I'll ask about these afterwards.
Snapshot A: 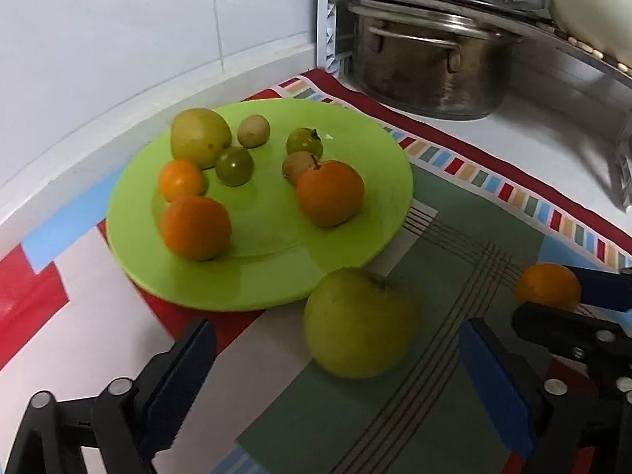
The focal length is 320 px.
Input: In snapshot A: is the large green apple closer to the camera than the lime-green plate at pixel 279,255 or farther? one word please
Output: closer
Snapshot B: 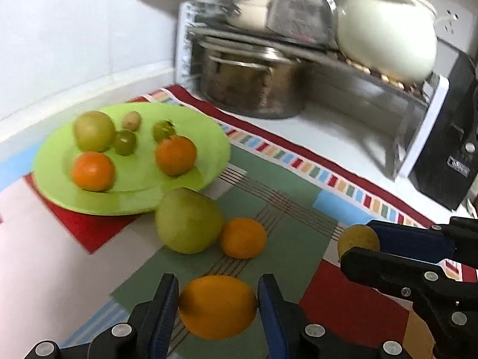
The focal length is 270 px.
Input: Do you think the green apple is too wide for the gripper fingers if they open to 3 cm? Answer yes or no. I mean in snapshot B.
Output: yes
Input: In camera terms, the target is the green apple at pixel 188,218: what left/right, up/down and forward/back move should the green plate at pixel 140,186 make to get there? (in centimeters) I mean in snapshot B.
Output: 5.5 right, 3.0 down and 7.0 back
